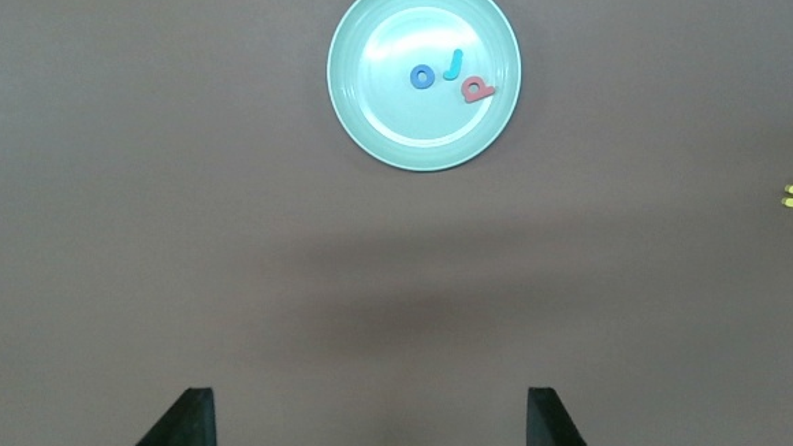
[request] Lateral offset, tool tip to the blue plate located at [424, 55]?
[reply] Right: 2.9 centimetres
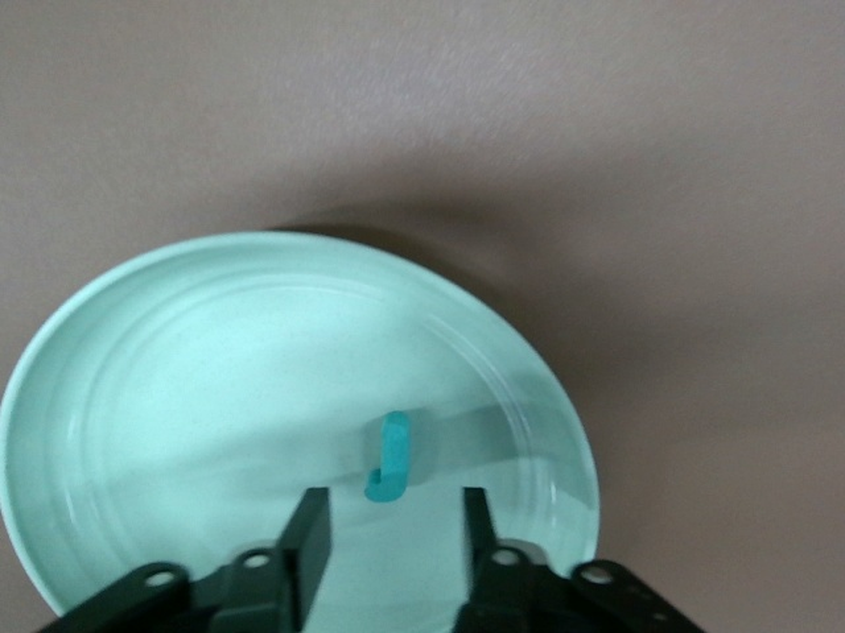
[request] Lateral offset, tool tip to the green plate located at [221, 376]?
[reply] Left: 6.0 centimetres
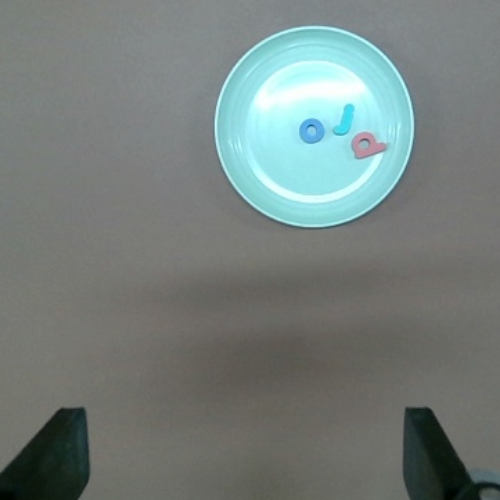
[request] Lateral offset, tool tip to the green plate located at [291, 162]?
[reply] Right: 2.0 centimetres
